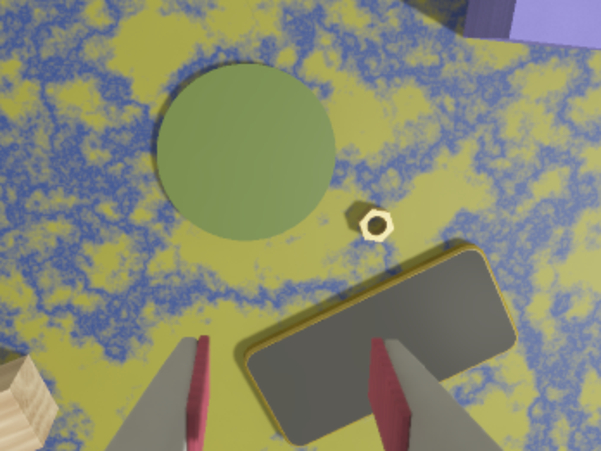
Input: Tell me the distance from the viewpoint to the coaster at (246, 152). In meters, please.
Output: About 0.331 m
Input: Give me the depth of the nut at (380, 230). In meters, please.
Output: About 0.352 m
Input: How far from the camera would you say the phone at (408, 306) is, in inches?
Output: About 14.3 in
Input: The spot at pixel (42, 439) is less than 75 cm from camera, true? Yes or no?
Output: Yes
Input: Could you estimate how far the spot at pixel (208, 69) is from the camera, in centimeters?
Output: About 32.1 cm
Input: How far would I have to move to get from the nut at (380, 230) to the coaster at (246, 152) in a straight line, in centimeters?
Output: About 8.3 cm
